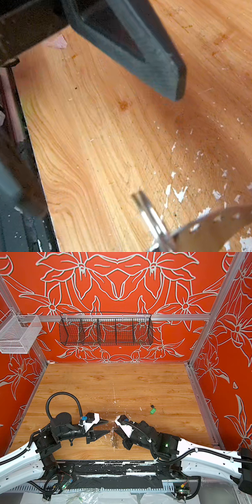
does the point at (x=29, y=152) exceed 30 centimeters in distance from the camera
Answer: Yes.
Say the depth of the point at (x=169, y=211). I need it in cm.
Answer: 28.9 centimeters.
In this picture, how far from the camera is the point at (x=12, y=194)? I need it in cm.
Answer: 6.9 centimeters.
